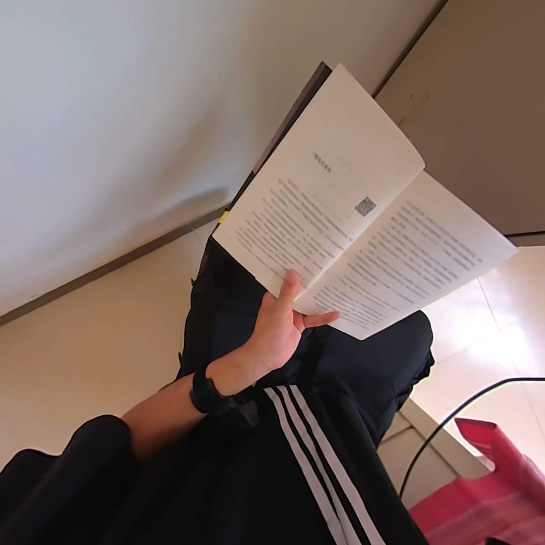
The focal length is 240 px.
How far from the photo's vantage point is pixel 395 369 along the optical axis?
0.54m

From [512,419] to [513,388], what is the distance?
0.21 m

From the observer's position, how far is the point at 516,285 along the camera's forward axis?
91.0cm

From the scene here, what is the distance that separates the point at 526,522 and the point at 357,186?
690mm

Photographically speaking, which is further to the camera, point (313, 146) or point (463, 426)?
point (463, 426)

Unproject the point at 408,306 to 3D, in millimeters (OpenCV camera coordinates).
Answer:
(171, 43, 301)

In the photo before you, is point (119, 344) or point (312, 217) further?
point (119, 344)

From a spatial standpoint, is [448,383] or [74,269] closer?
[74,269]

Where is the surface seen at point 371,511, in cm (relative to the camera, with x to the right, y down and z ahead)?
(8.8, 21.1, 21.3)

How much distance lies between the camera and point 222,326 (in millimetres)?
410

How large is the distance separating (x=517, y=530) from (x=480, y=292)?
0.65 m

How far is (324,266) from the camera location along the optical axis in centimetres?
28.0

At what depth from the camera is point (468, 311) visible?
0.90 m

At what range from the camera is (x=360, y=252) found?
0.895 feet

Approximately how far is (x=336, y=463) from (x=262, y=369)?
124 mm

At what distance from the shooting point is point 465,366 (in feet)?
3.08

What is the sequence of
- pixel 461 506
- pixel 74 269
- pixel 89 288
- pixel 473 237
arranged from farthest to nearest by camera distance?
pixel 89 288 > pixel 74 269 > pixel 461 506 > pixel 473 237

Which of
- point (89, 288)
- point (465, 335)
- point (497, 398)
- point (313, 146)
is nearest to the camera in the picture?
point (313, 146)

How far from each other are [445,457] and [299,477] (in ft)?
1.97

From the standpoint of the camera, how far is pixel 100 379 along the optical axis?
2.673ft

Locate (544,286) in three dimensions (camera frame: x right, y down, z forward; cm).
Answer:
(87.9, 4.6, 77.6)

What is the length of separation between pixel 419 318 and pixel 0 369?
1280 millimetres

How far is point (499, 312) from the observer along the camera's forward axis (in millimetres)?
1054
